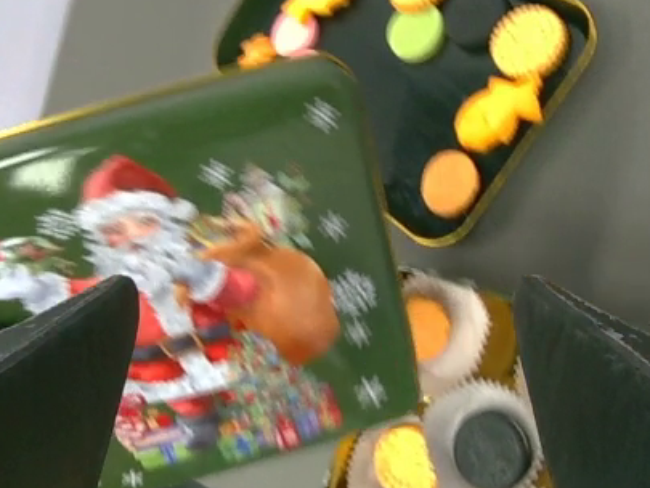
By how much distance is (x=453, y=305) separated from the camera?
1.320 ft

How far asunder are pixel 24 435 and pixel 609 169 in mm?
356

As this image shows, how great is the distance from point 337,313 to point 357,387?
3.6 centimetres

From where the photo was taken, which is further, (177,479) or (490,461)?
(490,461)

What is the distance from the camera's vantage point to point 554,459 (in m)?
0.125

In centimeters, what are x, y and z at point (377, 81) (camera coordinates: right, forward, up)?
(4.1, 47.7, 12.6)

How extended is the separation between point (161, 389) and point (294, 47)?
0.360 metres

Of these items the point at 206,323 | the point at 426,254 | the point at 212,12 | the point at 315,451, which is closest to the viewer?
the point at 206,323

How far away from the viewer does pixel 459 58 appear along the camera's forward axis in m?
0.436

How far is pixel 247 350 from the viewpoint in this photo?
240 mm

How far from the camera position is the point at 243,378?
0.244 metres

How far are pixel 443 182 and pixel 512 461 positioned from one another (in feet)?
0.585

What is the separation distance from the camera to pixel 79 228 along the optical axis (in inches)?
8.24

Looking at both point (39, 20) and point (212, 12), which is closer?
point (212, 12)

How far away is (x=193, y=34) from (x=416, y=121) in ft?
0.964

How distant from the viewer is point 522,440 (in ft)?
1.196

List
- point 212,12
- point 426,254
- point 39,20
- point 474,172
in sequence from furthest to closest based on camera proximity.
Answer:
point 39,20 > point 212,12 > point 426,254 > point 474,172

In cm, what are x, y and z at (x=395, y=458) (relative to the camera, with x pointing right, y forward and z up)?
(4.6, 41.2, -13.7)

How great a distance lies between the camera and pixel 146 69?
668mm

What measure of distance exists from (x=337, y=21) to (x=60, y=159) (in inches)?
14.22

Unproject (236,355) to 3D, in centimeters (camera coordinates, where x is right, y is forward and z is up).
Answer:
(-3.3, 24.0, -4.2)

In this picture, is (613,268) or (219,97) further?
(613,268)

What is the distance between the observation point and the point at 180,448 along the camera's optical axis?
0.839 feet
